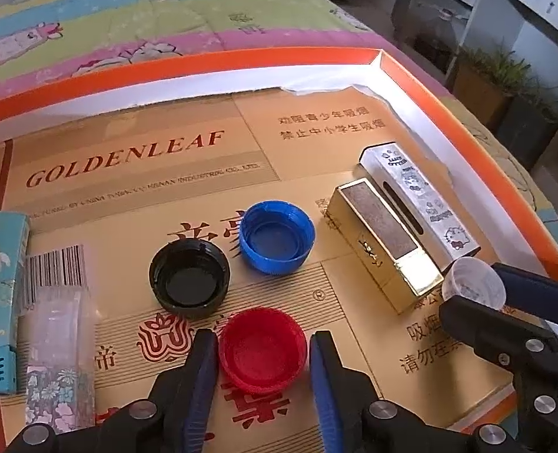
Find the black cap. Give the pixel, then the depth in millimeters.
(189, 277), 137mm
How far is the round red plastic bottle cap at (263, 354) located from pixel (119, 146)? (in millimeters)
About 138mm
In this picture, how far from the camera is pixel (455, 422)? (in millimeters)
About 120mm
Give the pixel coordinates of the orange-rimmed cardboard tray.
(168, 76)
